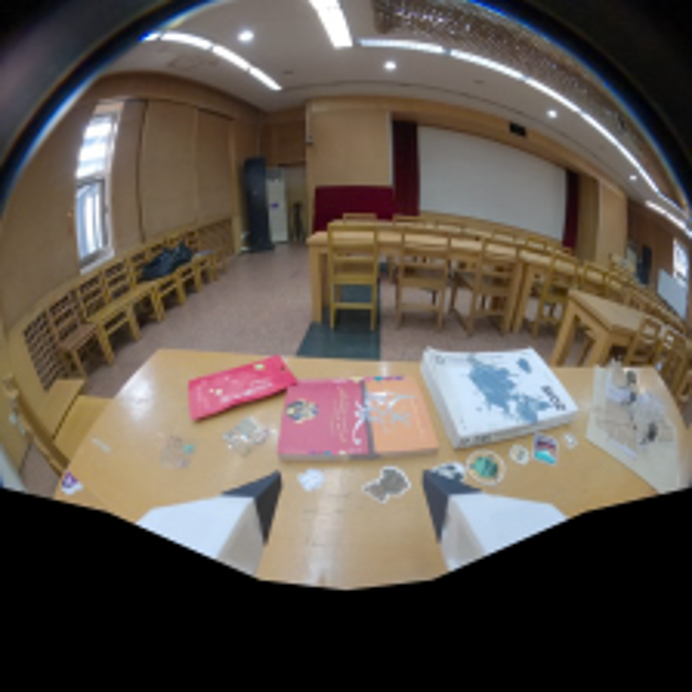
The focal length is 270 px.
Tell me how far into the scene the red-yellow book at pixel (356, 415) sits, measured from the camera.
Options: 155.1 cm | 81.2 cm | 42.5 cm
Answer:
42.5 cm
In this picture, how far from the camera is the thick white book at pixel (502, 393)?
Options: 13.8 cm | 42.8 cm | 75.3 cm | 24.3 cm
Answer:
42.8 cm
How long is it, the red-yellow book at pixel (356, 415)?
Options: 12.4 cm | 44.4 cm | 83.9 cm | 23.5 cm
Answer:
23.5 cm
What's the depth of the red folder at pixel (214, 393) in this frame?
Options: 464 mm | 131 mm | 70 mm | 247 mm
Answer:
464 mm
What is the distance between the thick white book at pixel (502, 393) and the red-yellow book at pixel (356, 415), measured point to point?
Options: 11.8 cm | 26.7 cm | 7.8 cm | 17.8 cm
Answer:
26.7 cm
